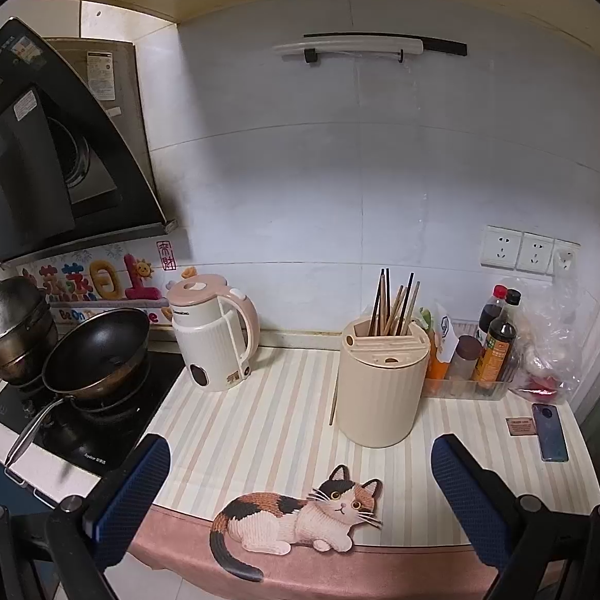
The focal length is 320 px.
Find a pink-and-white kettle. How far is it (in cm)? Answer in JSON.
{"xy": [214, 339], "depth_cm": 62.2}
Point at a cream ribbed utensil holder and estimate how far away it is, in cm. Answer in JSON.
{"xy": [382, 391], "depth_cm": 45.7}
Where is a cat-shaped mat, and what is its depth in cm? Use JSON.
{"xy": [297, 520], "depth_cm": 44.7}
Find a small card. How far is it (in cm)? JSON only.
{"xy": [522, 425], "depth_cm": 53.3}
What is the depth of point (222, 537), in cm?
42.6
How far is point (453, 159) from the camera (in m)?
0.461
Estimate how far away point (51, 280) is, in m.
0.818
